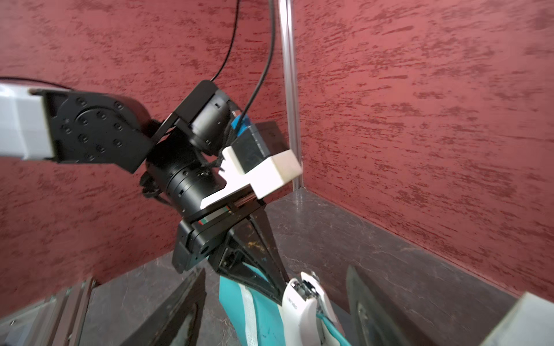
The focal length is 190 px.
The scene depth at pixel (102, 298) is 0.466 m.
Along the camera's viewing axis, pixel (172, 316) is 0.067 m out.
From where the picture was taken, pixel (397, 307) is about 0.069 m away.
Along the camera's viewing axis, pixel (80, 313) is 0.439 m out.
Given pixel (61, 261) and pixel (248, 323), the farther one from the lens is pixel (61, 261).
